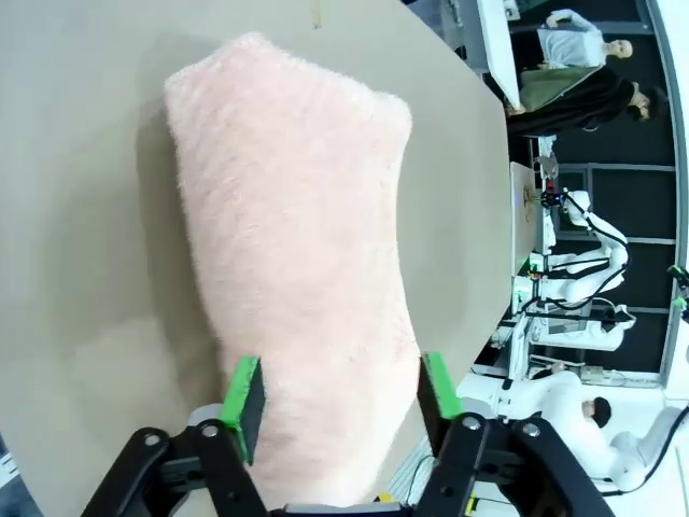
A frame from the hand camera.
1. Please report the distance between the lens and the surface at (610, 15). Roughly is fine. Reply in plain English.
The distance between the camera and the surface at (610, 15) comes out to 334 cm.
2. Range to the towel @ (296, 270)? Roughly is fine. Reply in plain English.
The towel @ (296, 270) lies at roughly 18 cm from the camera.
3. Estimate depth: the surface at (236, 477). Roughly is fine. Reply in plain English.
The z-distance from the camera to the surface at (236, 477) is 8 cm.
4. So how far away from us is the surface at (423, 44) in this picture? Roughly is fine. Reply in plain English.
From the look of it, the surface at (423, 44) is 47 cm from the camera.
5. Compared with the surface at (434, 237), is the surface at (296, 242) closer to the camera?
Yes
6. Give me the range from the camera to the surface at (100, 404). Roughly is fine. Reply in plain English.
From the viewpoint of this photo, the surface at (100, 404) is 15 cm away.
